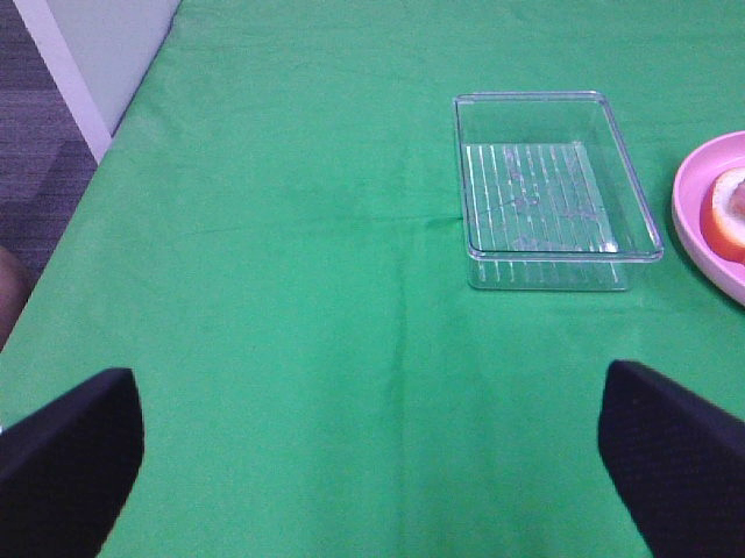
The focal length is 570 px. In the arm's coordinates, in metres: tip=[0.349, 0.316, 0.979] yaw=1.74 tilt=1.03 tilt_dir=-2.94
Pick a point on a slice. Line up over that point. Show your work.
Slice: pixel (723, 208)
Going straight down, the gripper lands: below the image
Gap right in the image: about 0.273 m
Gap up in the image: about 0.260 m
Image right, in the arm's axes = (cos(yaw), sin(yaw)) = (cos(1.74), sin(1.74)) = (-0.168, 0.986)
Image up, in the arm's axes = (-sin(yaw), cos(yaw)) = (-0.986, -0.168)
Move = gap right * image right + gap up * image up = 0.273 * (-0.168, 0.986) + 0.260 * (-0.986, -0.168) = (-0.302, 0.225) m
Goal = tip + move = (0.349, 0.316) + (-0.302, 0.225) = (0.047, 0.541) m
Distance to move = sqrt((-0.302)^2 + 0.225^2) = 0.377 m
Lined up before moving (within 0.02 m)? 0.377 >= 0.02, so no
